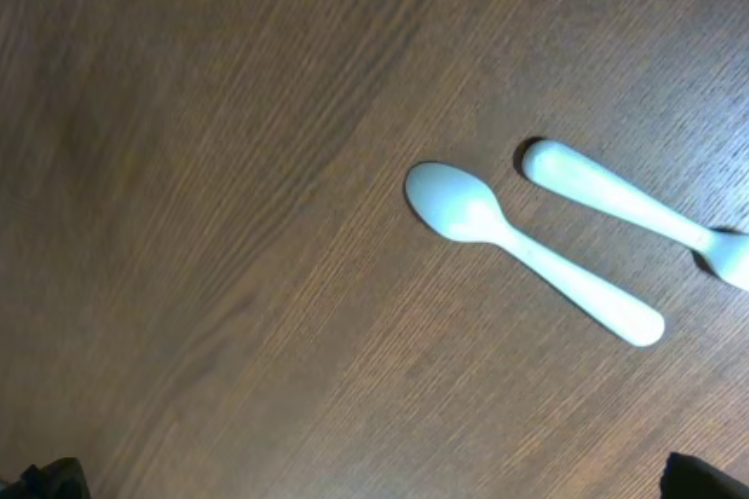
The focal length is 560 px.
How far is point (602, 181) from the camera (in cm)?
27.4
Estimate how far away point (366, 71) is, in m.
0.275
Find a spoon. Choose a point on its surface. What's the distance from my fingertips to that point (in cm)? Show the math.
Where the fingertips would meet: pixel (359, 490), depth ≈ 9.5 cm
Spoon: pixel (453, 200), depth ≈ 28.2 cm
Ahead = object depth − fingertip depth = 28.2 − 9.5 = 18.7 cm
Right of the fingertips ≈ 4.7 cm
Down from the fingertips ≈ -7.7 cm
Distance = √(ahead² + right² + down²) = √(18.7² + 4.7² + (-7.7)²) = 20.8 cm
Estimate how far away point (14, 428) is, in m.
0.376
